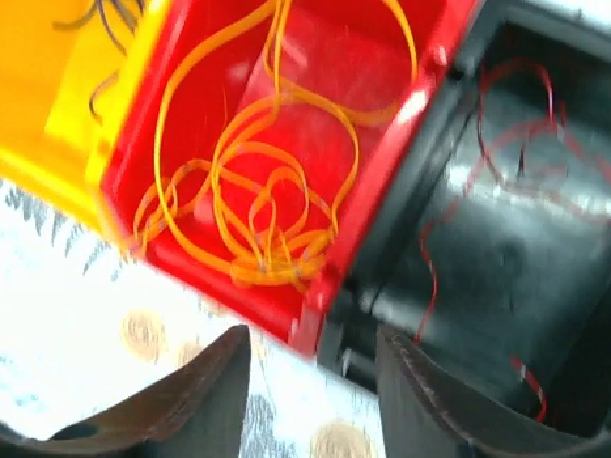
Is the black bin at (547, 285) positioned to the left or right of the gripper in this frame?
Right, that's it.
Compute the lateral displacement of the yellow bin at (9, 79) from the center of the fingertips. Use cm.
Roughly 17.8 cm to the left for the yellow bin at (9, 79).
How deep is the black bin at (547, 285) relative to the fingertips, in the gripper's pointing direction (cm)?
Estimated 8.0 cm.
Along the gripper's forward direction, how far do the fingertips have left to the yellow bin at (9, 79) (cm)?
19.3 cm or so.
